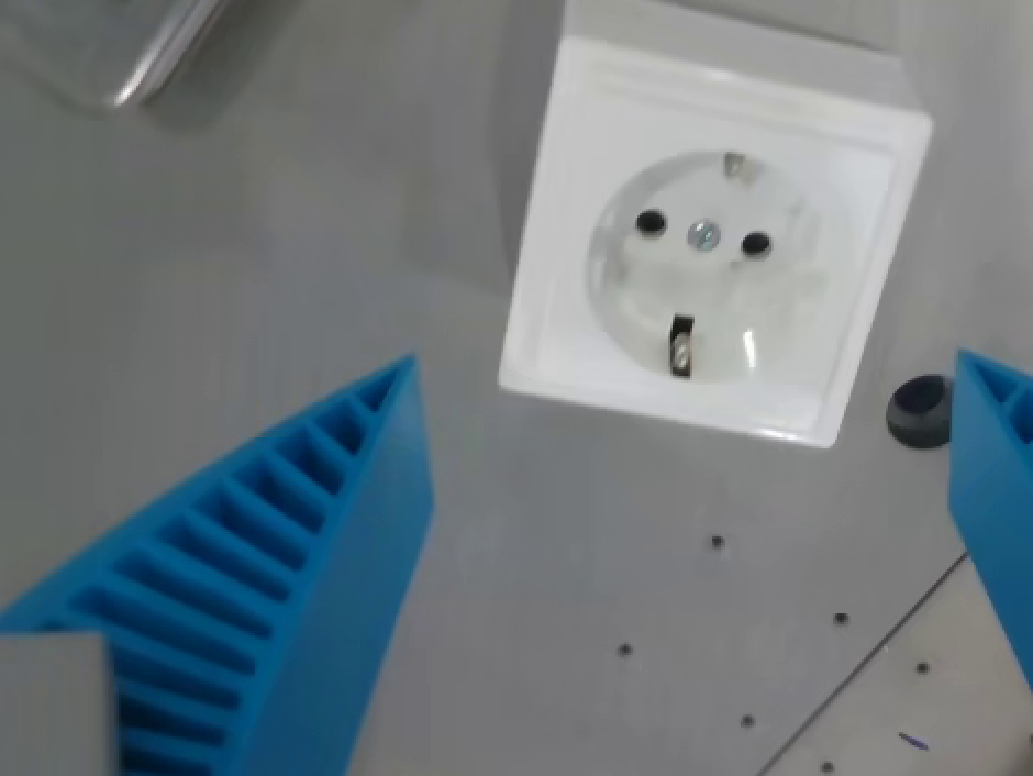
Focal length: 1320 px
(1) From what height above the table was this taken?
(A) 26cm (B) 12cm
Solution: (A) 26cm
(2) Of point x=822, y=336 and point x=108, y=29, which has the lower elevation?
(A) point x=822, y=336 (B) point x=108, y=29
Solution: (B) point x=108, y=29
